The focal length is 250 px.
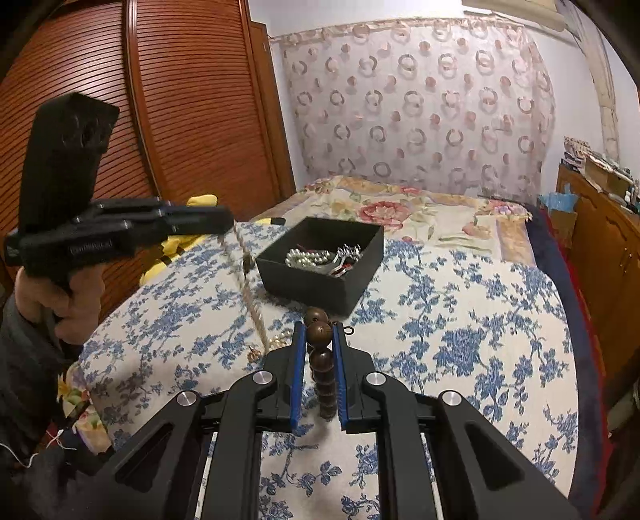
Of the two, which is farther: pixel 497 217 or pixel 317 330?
pixel 497 217

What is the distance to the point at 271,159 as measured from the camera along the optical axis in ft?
4.37

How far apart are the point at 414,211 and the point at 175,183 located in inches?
42.78

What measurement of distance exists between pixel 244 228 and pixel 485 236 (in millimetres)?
921

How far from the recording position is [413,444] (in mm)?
50

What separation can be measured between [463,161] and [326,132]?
1.22 meters

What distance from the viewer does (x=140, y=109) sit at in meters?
0.58

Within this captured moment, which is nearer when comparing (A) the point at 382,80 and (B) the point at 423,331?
(B) the point at 423,331

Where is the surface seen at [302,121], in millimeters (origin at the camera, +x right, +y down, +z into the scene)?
(-156, -1405, 2026)

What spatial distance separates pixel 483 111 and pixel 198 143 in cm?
193.1

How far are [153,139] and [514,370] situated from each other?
114.5 cm

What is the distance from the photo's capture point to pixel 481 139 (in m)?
1.40

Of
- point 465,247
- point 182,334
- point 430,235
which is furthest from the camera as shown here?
point 430,235

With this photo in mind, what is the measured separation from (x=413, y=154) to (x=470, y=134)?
53.8cm

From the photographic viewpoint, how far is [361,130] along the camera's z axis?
184.7 cm

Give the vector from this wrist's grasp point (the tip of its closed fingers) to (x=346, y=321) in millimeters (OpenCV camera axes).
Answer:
(30, 22, 148)

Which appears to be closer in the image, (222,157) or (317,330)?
(317,330)

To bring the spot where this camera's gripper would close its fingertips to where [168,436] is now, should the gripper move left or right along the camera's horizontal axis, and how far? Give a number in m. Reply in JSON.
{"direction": "left", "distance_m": 0.046}

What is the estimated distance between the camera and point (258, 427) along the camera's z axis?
0.213ft

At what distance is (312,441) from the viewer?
170 millimetres

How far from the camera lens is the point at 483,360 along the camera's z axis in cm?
19.6

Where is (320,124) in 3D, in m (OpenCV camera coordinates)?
(0.014, -1.330, 1.970)

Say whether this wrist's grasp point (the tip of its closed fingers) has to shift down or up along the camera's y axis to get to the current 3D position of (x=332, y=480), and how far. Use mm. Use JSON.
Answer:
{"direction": "down", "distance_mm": 126}

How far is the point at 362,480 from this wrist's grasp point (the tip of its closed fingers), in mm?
128

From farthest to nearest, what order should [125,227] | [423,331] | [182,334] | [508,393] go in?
[182,334]
[423,331]
[508,393]
[125,227]

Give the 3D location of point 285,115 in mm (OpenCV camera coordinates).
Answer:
(-312, -1464, 1998)

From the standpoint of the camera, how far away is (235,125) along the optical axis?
3.389 feet
